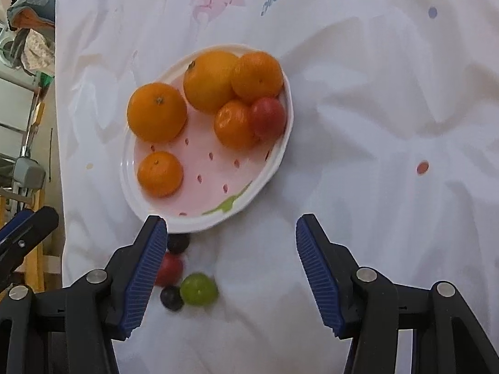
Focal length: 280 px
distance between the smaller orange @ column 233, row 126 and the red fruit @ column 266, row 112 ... 3.5 cm
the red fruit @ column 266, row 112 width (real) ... 2.7 cm
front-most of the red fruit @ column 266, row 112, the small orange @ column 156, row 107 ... the red fruit
